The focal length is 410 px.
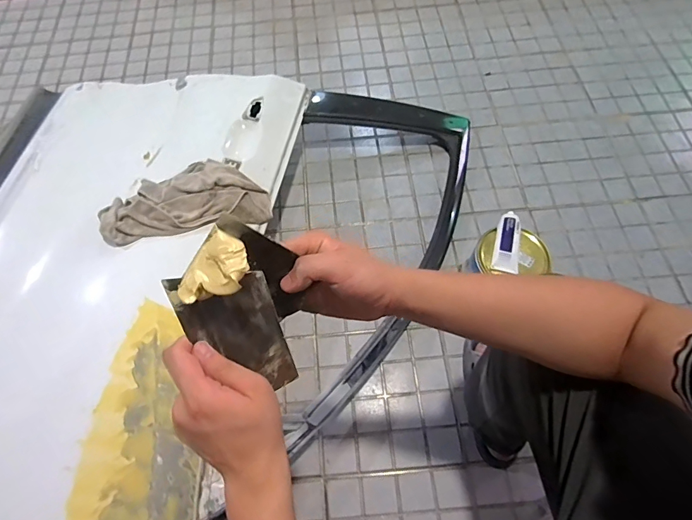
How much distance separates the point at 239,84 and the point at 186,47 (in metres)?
0.676

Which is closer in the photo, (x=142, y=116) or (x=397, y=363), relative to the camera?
(x=397, y=363)

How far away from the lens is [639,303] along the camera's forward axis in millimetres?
402

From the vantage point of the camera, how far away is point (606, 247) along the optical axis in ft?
4.111

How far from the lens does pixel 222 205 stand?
959mm

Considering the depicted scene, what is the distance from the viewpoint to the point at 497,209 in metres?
1.246

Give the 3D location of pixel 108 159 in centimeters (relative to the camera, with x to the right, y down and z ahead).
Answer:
(-64.1, -27.0, 109.4)

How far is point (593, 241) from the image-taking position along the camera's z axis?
4.107 ft

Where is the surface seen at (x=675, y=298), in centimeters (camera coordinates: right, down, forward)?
(94.9, 11.2, 120.0)

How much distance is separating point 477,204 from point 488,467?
719 mm

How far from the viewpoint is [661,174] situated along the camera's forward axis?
56.44 inches

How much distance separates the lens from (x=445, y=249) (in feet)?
3.846

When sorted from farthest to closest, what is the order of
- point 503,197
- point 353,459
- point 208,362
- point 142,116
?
point 503,197 > point 142,116 > point 353,459 > point 208,362

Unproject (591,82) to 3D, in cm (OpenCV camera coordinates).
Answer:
(95.8, -69.3, 162.3)

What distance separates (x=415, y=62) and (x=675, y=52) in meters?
1.273

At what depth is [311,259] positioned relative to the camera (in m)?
0.356

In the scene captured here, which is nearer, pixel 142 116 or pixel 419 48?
pixel 142 116

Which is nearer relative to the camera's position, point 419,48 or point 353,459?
point 353,459

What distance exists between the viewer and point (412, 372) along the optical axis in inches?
40.15

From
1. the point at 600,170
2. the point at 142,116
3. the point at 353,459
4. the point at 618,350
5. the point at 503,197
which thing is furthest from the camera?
the point at 600,170

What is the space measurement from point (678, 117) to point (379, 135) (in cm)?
125.3

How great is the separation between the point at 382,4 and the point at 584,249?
51.83 inches

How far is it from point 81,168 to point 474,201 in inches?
43.86
